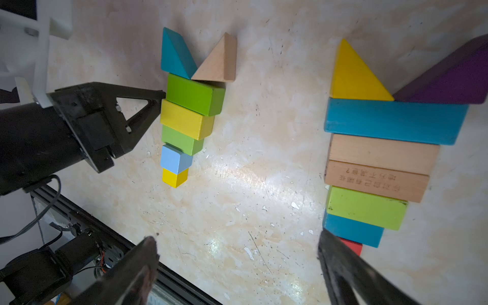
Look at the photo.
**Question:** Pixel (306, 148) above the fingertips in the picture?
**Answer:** Yes.

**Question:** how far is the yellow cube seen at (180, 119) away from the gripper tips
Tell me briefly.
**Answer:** Measured from the fingertips, the yellow cube seen at (180, 119) is 6.0 in away.

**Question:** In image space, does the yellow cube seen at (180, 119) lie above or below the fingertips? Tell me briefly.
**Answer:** In the picture, the yellow cube seen at (180, 119) is above the fingertips.

